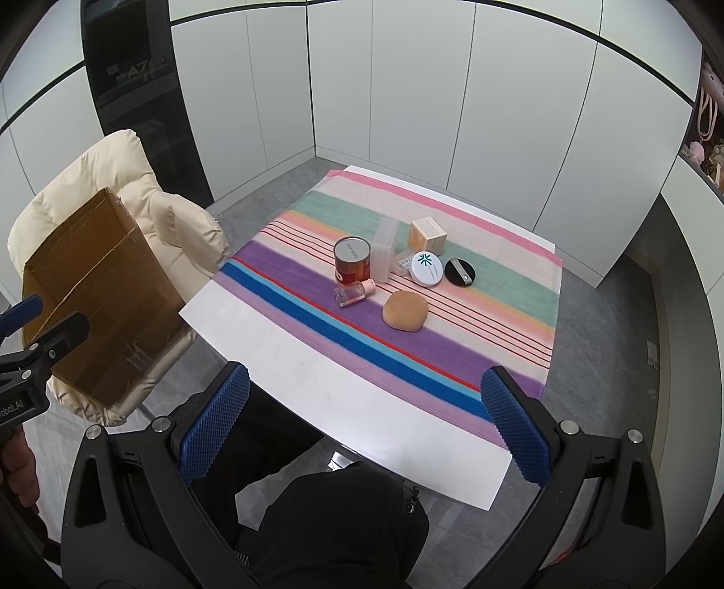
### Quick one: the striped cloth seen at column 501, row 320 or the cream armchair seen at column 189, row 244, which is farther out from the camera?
The cream armchair, by depth.

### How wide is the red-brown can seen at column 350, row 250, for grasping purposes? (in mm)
Around 49 mm across.

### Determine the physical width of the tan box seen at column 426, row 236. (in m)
My estimate is 0.061 m.

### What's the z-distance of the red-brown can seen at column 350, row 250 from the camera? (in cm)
Approximately 40.1 cm.

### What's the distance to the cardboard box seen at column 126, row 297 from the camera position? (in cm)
Estimated at 29.5 cm.

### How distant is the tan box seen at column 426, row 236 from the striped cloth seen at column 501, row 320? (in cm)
Roughly 17.9 cm in a straight line.

